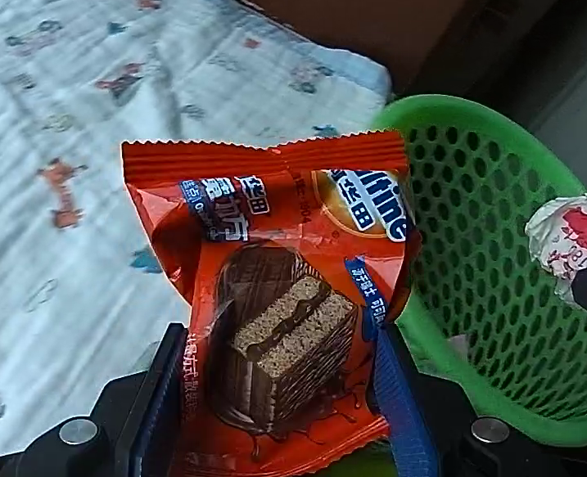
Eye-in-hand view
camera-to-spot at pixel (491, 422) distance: 81 mm
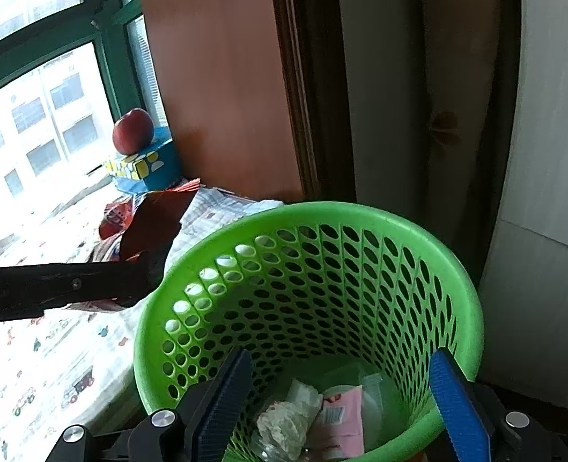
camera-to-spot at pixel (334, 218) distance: 336 mm
